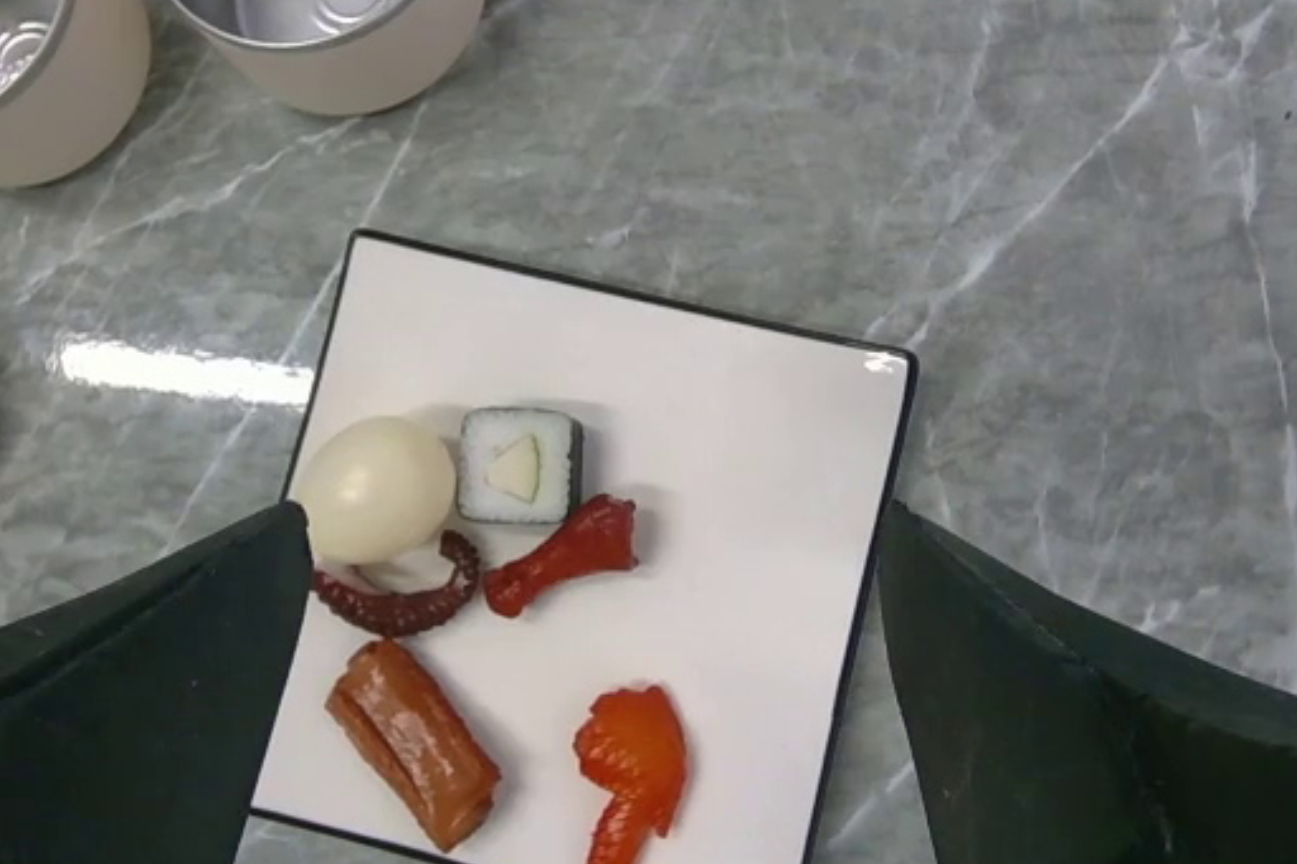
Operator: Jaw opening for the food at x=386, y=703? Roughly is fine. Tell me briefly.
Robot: 0.03 metres or so.
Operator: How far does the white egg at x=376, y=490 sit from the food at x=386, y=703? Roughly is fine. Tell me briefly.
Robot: About 0.08 metres apart.
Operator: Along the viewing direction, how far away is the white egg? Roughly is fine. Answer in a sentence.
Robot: I'd estimate 0.34 metres.
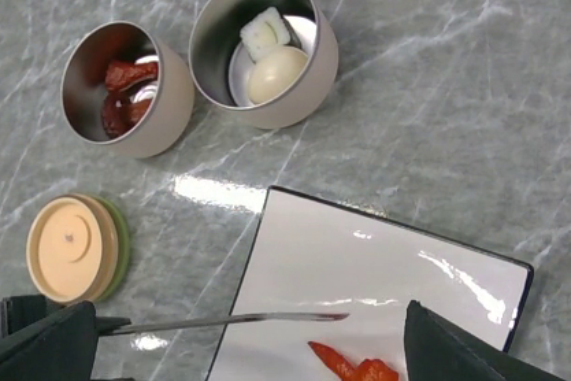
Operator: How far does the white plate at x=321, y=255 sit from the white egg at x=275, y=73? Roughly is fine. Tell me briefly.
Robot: About 0.15 metres apart.
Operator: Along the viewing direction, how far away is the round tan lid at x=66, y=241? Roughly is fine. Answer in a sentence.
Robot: I'd estimate 0.54 metres.
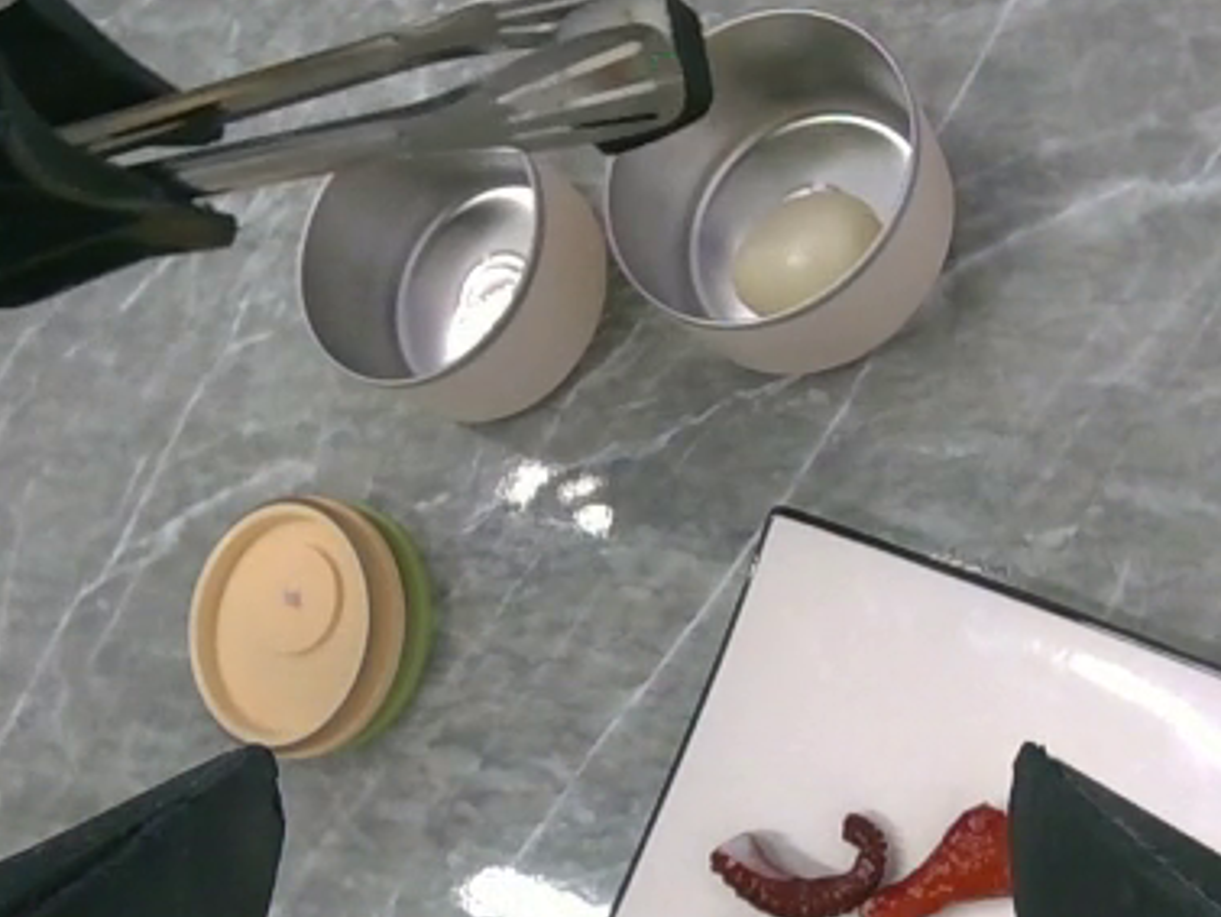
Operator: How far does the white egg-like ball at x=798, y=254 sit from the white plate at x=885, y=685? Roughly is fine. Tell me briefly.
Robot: About 0.16 metres apart.
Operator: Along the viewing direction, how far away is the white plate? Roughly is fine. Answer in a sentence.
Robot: I'd estimate 0.44 metres.
